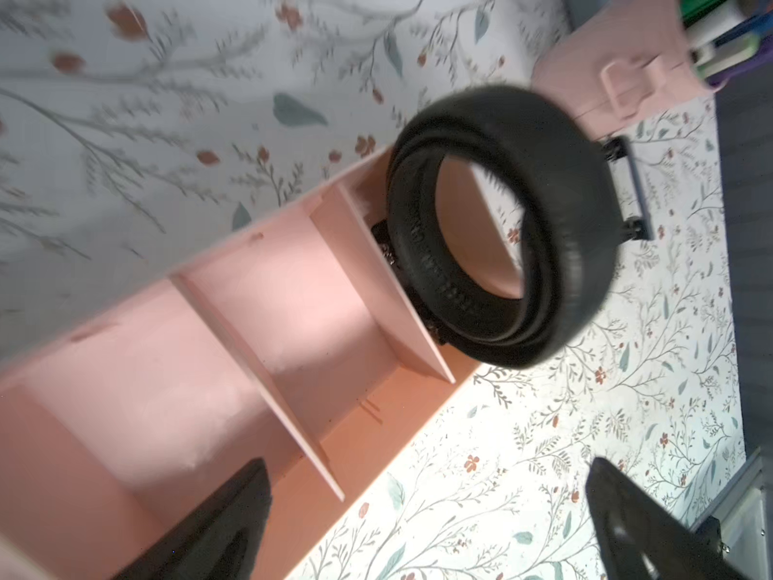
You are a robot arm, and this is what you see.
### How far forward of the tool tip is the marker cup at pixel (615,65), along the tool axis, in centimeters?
roughly 22.6 centimeters

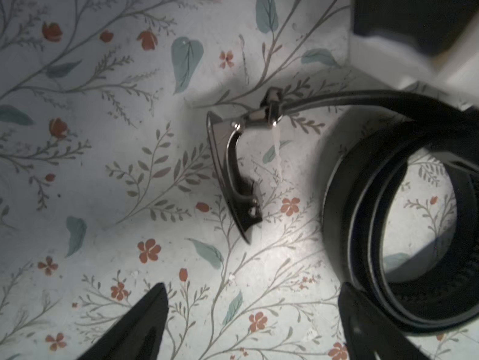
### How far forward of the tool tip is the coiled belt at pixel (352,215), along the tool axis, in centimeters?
roughly 3.6 centimeters

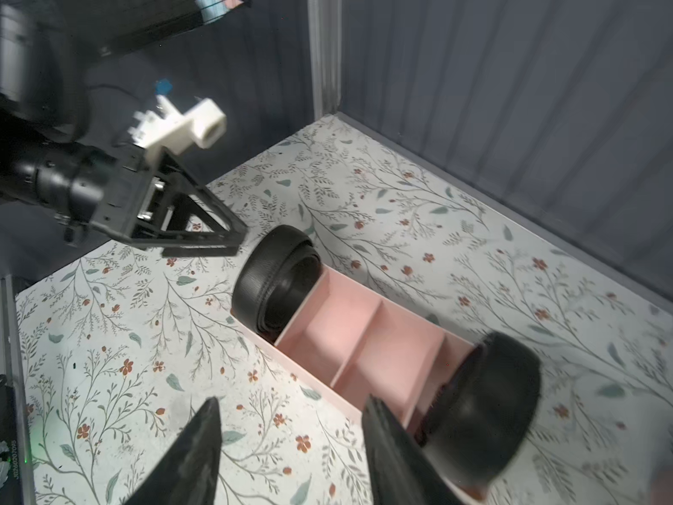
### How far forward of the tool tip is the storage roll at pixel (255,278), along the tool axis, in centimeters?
roughly 19.1 centimeters

